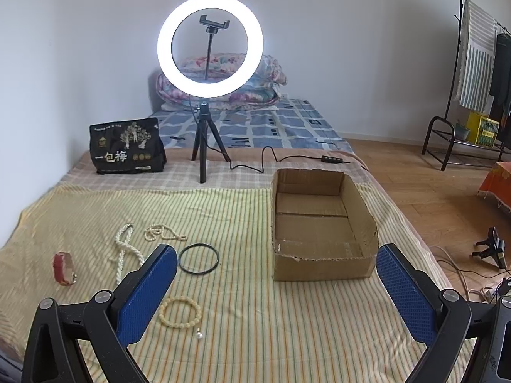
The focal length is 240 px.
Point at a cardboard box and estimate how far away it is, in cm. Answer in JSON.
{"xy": [323, 227], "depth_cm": 45.5}
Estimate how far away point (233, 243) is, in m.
0.406
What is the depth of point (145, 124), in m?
0.569
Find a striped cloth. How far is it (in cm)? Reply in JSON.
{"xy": [282, 351], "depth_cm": 24.3}
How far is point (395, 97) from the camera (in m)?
1.804
